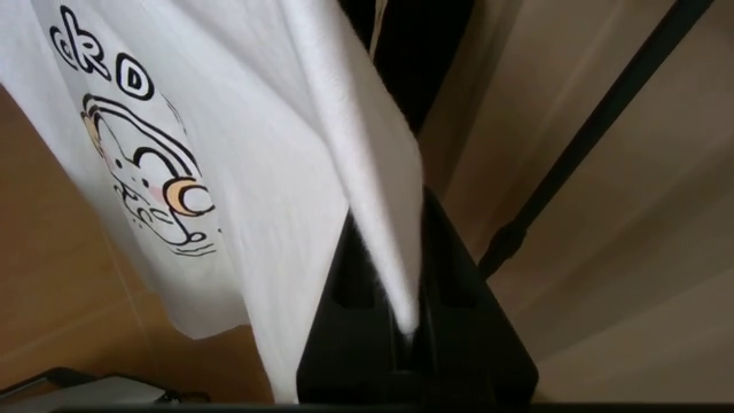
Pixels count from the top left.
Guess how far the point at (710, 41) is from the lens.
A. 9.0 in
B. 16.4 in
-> B. 16.4 in
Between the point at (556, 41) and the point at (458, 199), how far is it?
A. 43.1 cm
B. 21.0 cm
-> A. 43.1 cm
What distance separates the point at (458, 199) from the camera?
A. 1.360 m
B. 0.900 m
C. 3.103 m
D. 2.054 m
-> B. 0.900 m
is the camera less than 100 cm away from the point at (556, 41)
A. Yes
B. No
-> A. Yes
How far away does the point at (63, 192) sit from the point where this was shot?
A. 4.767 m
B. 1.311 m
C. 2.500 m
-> B. 1.311 m
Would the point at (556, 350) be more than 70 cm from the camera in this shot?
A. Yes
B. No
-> A. Yes
